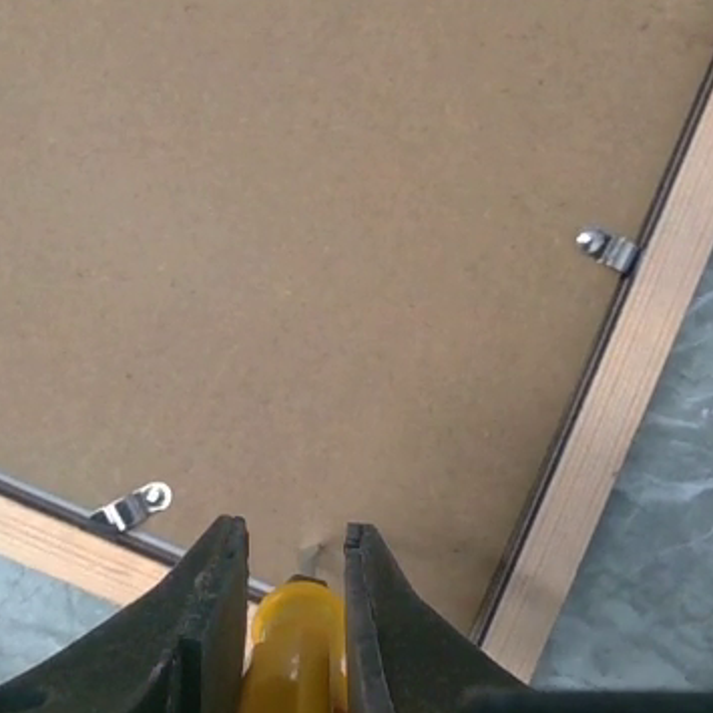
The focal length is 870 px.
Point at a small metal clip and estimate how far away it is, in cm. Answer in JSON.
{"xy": [147, 501], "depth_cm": 23.3}
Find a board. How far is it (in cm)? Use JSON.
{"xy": [135, 219], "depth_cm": 23.0}
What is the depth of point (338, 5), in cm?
22.6
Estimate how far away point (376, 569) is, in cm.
11.6
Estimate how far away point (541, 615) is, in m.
0.218
